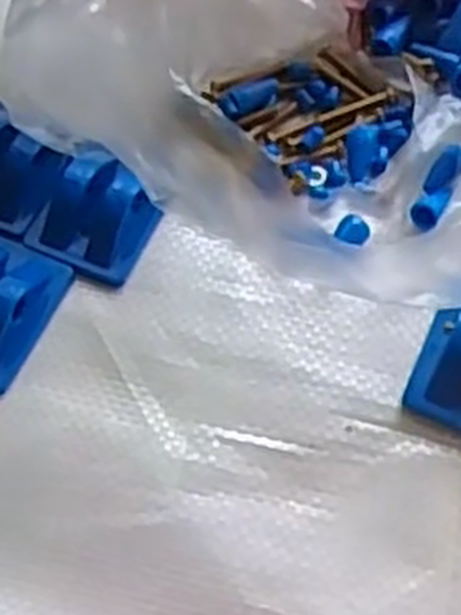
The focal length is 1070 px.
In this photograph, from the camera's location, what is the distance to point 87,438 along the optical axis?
29.2 centimetres

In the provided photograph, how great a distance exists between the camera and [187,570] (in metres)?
0.277

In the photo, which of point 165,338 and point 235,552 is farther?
point 165,338

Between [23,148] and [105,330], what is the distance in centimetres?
6.3

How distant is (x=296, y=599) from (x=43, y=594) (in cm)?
6.4

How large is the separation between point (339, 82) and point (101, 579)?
175 millimetres

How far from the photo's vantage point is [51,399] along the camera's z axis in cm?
29.9

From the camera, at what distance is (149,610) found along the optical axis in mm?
270

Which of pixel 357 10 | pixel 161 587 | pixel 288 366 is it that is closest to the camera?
pixel 161 587

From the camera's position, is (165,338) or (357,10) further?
(357,10)

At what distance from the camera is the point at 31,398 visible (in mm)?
299

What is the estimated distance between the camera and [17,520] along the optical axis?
28.0cm

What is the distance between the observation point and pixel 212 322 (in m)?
0.313

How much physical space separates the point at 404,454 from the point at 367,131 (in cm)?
10.5

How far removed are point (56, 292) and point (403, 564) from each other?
124 millimetres

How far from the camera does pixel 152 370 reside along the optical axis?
1.000ft

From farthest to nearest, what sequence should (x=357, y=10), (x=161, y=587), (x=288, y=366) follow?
(x=357, y=10)
(x=288, y=366)
(x=161, y=587)

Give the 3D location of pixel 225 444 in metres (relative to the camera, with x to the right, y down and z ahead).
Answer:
(-0.001, 0.038, 0.294)

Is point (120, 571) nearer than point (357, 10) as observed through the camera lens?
Yes

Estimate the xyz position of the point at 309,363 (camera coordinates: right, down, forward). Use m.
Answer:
(0.022, 0.016, 0.306)

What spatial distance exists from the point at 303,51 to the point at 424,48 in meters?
0.038

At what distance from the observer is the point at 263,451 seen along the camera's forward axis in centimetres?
29.3

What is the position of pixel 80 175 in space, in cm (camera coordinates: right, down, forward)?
(-4.5, -3.9, 31.9)
